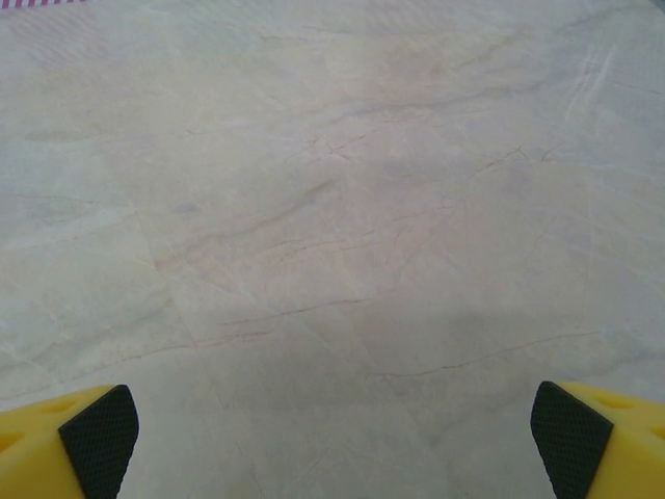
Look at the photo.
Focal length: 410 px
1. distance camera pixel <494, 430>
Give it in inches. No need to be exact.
Approximately 5 inches
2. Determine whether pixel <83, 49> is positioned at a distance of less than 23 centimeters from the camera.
No
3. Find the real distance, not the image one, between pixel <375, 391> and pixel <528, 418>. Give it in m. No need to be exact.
Approximately 0.05 meters
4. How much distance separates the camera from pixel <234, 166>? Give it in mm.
Approximately 223 millimeters
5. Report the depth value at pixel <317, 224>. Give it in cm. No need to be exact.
Approximately 20 centimeters
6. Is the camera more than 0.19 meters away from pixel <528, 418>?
No
